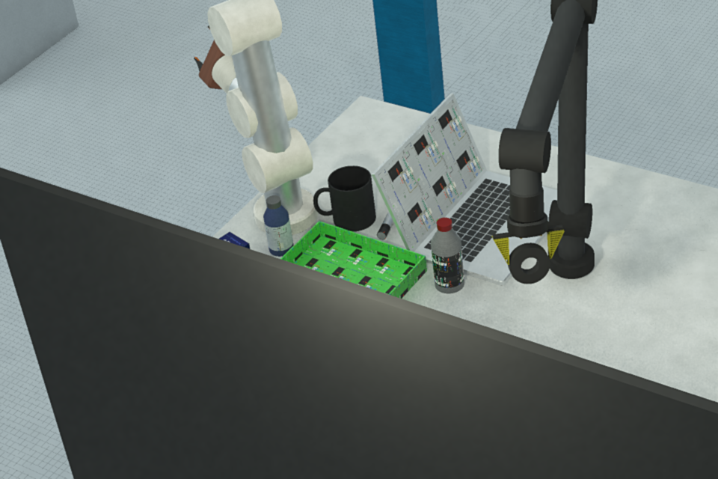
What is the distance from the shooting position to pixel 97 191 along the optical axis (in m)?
4.89

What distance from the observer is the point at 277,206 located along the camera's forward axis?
325.3cm

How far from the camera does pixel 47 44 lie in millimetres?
5587

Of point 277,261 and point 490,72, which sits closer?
point 277,261

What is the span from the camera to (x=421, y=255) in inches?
126.35

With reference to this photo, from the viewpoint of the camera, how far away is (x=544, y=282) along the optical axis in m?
3.16

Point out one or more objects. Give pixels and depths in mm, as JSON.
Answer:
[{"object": "mug", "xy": [349, 198], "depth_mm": 3304}]

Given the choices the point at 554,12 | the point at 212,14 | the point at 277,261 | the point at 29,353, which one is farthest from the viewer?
the point at 29,353

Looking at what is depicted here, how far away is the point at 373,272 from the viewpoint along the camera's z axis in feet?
10.63

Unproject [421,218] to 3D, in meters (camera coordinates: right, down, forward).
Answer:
(0.129, -0.044, 3.286)

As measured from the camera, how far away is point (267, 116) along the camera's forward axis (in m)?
3.23

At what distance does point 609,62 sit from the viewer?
5161mm

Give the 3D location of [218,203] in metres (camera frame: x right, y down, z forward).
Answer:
(-0.421, -0.109, 4.773)

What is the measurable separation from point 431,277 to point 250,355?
2.240 feet

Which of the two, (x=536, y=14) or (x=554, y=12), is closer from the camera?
(x=554, y=12)

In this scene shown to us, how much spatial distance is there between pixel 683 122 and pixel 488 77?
673 millimetres

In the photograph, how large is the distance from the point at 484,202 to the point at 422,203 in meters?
0.15

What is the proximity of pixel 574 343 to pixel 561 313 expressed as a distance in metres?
0.09
